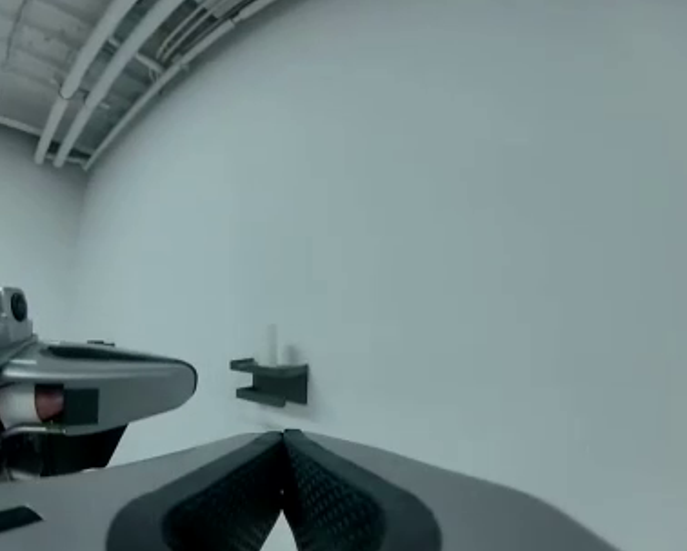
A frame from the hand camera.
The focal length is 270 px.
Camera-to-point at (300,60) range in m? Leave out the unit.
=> 0.784
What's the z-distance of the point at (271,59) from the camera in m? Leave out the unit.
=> 0.851
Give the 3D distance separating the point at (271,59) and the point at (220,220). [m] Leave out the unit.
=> 0.636
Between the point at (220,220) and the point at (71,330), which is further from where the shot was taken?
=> point at (71,330)
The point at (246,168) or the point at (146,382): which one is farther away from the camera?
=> point at (246,168)
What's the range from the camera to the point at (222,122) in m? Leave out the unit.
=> 0.897
